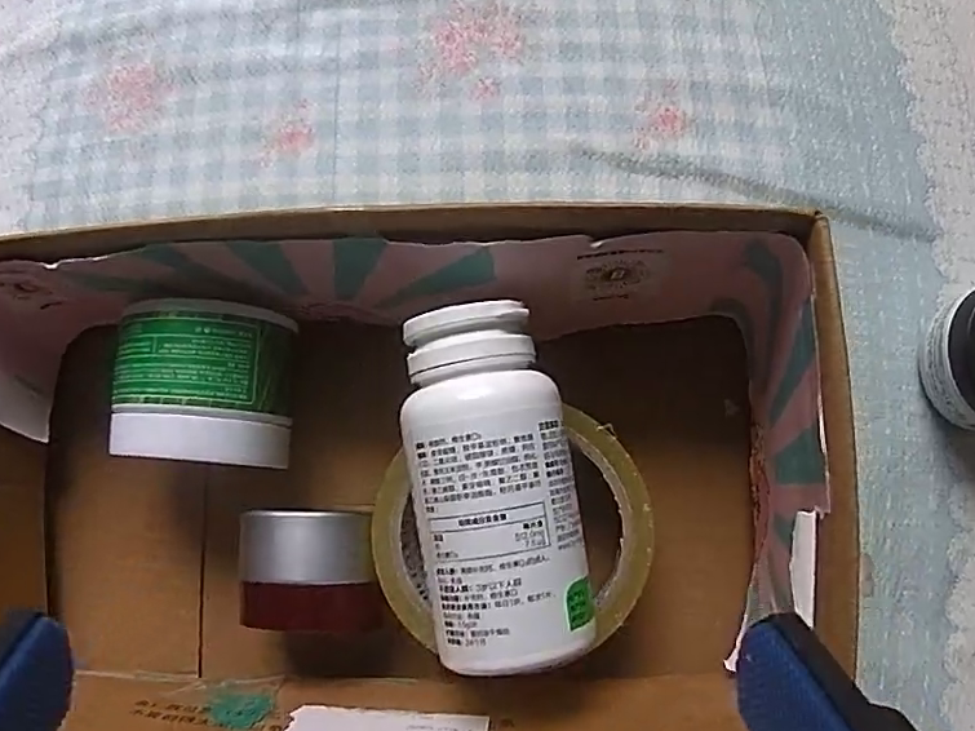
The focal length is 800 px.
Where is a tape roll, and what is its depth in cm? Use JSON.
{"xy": [634, 534], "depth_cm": 24.7}
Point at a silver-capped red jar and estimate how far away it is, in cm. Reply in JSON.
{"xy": [307, 568], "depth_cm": 26.5}
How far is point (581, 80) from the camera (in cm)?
31.4
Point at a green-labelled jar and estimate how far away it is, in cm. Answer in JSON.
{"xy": [204, 381], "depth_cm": 26.4}
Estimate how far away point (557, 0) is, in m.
0.321
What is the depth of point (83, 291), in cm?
28.1
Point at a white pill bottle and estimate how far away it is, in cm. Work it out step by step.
Pixel: (495, 495)
Edge pixels: (459, 305), (525, 673)
Apparent size = √((525 - 459)² + (673 - 305)²) = 374 px
Real size ≈ 10.7 cm
Depth = focal length × real size / apparent size = 800 × 10.7 / 374 = 22.9 cm
